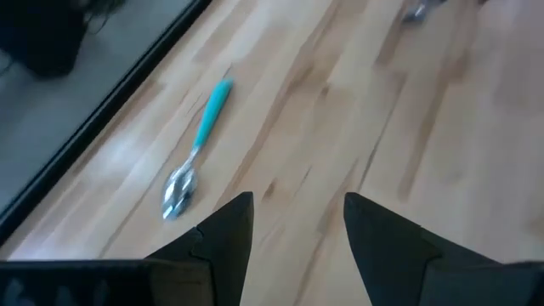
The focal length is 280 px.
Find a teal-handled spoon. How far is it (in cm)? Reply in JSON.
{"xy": [180, 186], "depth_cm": 31.0}
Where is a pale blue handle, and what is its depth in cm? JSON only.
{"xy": [219, 93], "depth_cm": 36.1}
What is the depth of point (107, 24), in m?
2.215
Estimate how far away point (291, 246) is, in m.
0.262
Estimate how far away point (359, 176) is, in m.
0.280
